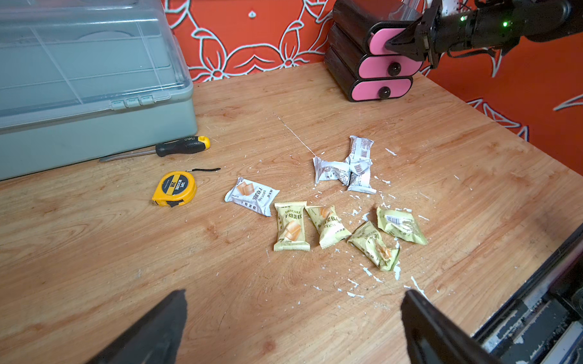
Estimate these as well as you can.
<question>how far between the surface at <217, 277> and the surface at <322, 35></question>
<answer>28.0 inches</answer>
<question>What's the distance to the surface at <84, 196> from the camera position?</question>
<answer>14.0 inches</answer>
<question>How far does the surface at <159, 235> lie from the point of view of this shot?</question>
<answer>13.0 inches</answer>
